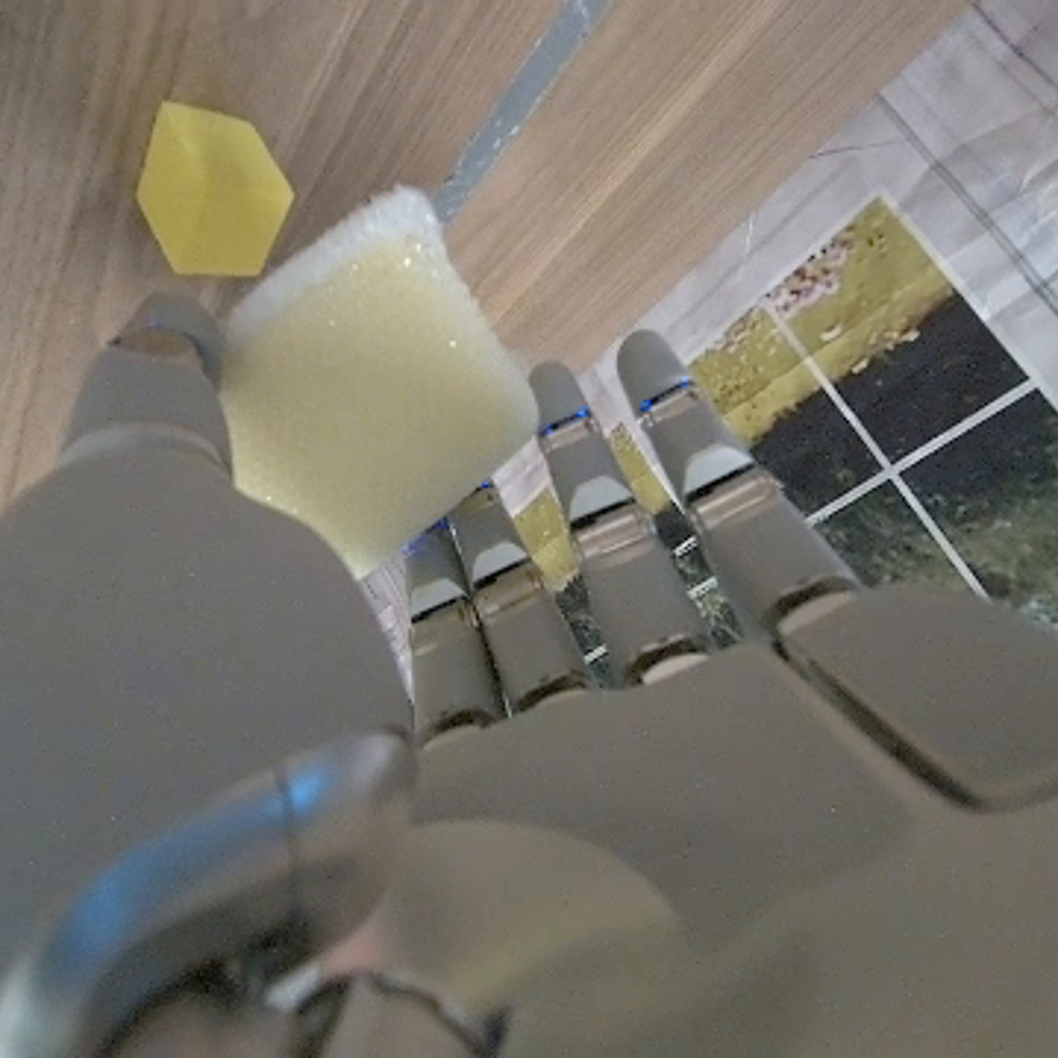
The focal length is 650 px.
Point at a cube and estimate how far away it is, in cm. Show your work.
Location: (213, 192)
Opposite edges: (142, 178), (287, 216)
Apparent size = sqrt((287 - 142)^2 + (216 - 178)^2) = 150 px
Real size ≈ 3.6 cm
Distance = focal length * real size / apparent size = 650 * 3.6 / 150 = 15.6 cm
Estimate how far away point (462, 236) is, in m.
0.262
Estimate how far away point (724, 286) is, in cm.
42.2
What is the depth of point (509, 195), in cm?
25.7
